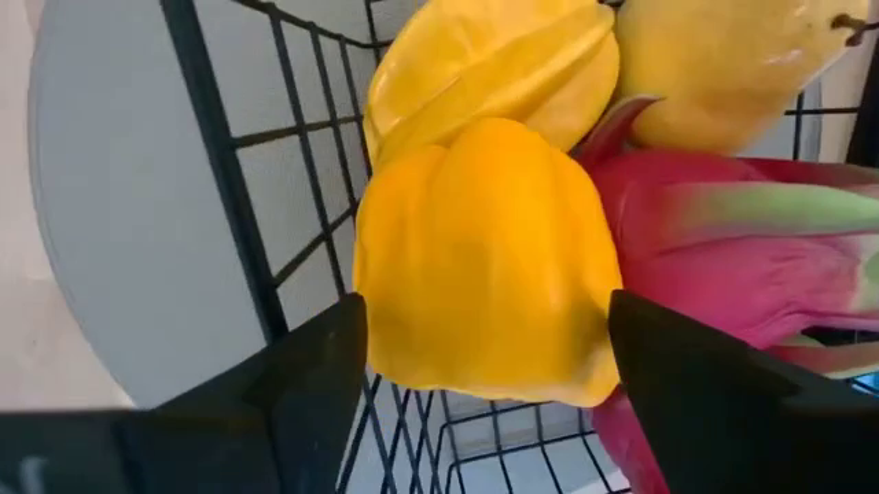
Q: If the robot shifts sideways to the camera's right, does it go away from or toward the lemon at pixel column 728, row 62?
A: Toward
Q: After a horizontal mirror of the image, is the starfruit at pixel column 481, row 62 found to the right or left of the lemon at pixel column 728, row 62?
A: Right
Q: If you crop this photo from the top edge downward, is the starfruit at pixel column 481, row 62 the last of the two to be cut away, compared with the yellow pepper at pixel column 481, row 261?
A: No
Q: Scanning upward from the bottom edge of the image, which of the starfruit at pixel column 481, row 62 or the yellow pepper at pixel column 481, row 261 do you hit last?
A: The starfruit
